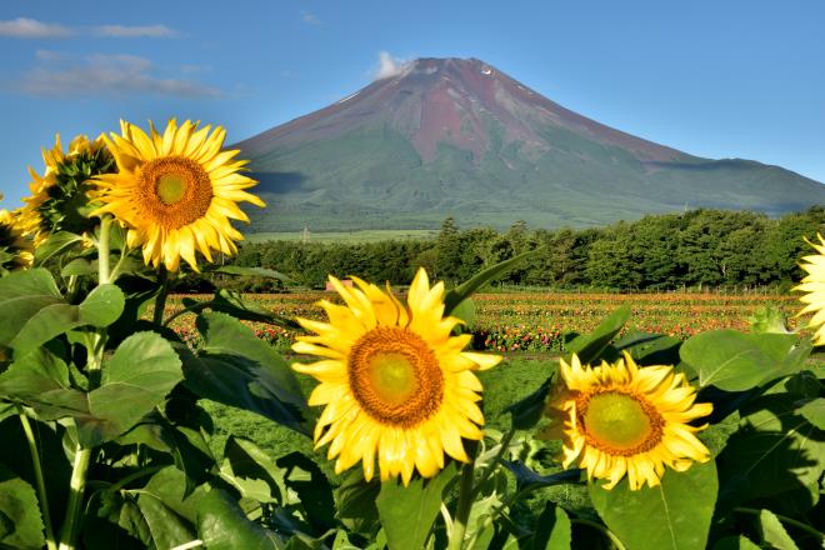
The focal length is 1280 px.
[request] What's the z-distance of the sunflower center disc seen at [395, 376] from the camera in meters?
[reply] 1.19
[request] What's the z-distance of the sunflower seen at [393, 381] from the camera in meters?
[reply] 1.19
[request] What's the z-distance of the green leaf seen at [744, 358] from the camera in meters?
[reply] 1.33
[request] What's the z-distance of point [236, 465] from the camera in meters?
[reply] 1.85
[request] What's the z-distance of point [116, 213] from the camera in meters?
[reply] 1.66
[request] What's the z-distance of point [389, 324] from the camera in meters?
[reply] 1.19
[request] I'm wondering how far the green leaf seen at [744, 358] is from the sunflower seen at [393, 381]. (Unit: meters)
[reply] 0.39
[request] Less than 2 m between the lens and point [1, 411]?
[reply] Yes.
